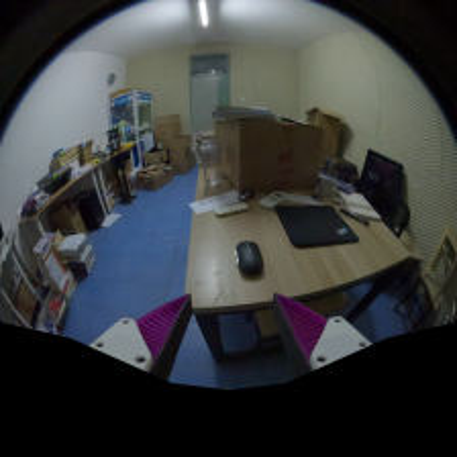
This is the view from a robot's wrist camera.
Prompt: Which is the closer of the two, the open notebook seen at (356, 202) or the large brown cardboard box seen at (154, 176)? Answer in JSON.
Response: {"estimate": "open notebook"}

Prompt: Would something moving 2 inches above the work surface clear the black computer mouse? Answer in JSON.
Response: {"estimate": true}

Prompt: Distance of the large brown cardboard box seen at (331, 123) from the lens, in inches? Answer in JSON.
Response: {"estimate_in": 68.5}

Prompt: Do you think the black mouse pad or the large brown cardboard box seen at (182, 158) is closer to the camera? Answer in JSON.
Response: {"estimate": "black mouse pad"}

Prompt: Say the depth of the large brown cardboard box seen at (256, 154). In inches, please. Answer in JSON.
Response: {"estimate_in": 25.3}

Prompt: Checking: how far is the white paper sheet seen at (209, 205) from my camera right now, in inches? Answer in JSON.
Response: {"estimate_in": 25.8}

